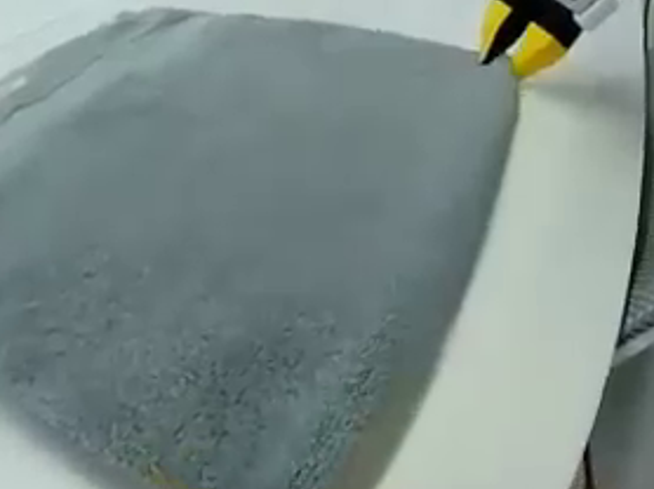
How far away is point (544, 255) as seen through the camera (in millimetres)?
193

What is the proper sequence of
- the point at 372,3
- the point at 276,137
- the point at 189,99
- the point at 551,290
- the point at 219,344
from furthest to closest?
the point at 372,3 > the point at 189,99 > the point at 276,137 > the point at 551,290 > the point at 219,344

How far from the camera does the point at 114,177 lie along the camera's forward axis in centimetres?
22.2

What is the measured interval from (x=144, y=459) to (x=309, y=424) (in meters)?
0.048

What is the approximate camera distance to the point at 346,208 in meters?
0.206

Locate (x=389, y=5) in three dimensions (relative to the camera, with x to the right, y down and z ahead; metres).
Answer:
(0.062, -0.224, 0.430)

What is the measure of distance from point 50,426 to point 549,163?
0.253 metres

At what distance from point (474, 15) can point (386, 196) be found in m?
0.311

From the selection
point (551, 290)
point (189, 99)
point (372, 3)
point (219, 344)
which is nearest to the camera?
point (219, 344)

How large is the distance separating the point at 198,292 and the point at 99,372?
0.146ft

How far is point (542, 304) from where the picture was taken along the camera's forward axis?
174 millimetres

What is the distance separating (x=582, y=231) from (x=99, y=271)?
8.05 inches

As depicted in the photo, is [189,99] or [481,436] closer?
[481,436]

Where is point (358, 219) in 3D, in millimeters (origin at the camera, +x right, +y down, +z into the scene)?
(13, -10, 201)

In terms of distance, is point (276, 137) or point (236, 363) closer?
point (236, 363)

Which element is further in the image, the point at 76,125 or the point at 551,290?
the point at 76,125

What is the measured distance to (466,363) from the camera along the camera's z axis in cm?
15.5

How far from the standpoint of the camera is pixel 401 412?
141 mm

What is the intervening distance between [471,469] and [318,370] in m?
0.055

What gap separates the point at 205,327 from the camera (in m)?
0.158

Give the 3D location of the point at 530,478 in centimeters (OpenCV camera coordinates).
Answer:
(6.1, 6.7, 12.5)

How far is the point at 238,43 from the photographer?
347 millimetres

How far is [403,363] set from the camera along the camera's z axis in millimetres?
154
